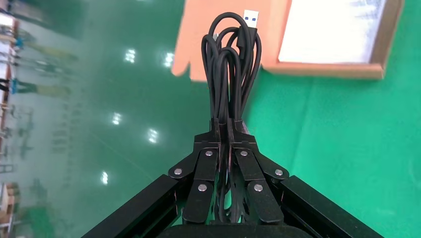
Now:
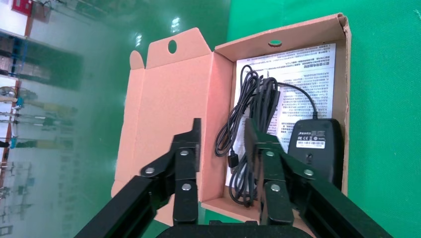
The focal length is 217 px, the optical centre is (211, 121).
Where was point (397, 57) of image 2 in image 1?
out of view
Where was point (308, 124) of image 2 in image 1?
out of view
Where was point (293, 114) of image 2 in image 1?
out of view
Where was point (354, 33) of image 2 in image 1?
out of view
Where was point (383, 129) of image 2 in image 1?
out of view
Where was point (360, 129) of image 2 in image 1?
out of view
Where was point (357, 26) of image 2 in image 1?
out of view
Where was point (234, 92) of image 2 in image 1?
out of view
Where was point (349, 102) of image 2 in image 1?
out of view
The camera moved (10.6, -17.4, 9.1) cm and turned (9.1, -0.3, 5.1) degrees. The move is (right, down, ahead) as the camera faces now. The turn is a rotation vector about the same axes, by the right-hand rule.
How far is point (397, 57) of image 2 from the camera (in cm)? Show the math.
Match in image 1: out of view, so can't triangulate
Depth ≈ 21.8 cm
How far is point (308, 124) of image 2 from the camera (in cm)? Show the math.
Match in image 1: out of view, so can't triangulate
Depth ≈ 24.5 cm
